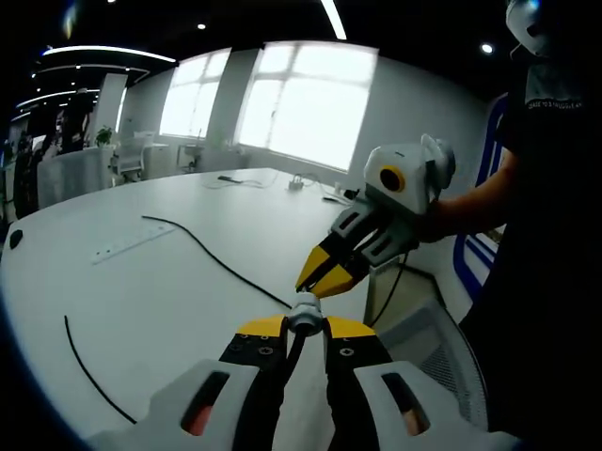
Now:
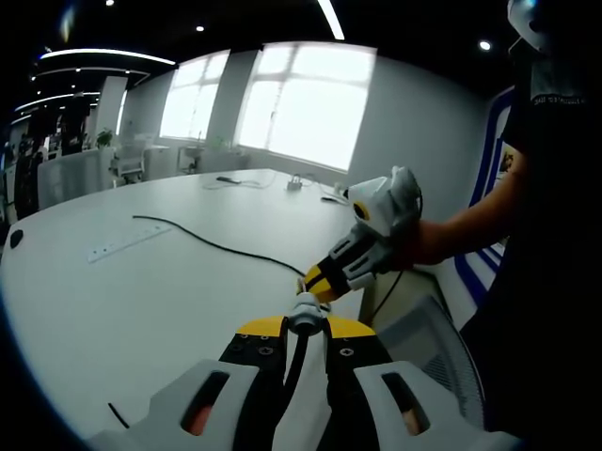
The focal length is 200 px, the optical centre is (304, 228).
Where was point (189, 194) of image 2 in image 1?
[190, 194]
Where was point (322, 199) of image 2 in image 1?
[323, 199]
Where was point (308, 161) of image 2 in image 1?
[309, 160]
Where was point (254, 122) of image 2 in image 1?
[254, 121]
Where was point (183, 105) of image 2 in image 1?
[184, 103]
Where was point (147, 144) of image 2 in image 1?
[146, 142]
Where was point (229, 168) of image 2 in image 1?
[230, 167]
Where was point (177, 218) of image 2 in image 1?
[177, 218]
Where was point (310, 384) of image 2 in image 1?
[317, 385]
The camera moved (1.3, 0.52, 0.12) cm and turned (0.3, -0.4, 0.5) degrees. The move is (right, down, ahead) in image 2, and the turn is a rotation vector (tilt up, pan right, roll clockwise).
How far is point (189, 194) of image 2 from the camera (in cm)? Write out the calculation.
In image 1: (190, 194)
Lens distortion: too large to triangulate
Estimated depth: about 83.9 cm
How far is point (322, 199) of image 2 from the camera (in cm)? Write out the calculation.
In image 1: (323, 199)
Lens distortion: small
Corrected for the turn = (323, 199) rotated by (-0.3, 0.4, -0.5) degrees = (324, 200)
Shift in x = 324 - 322 = 2 px, too small to triangulate
Estimated depth: about 136.6 cm
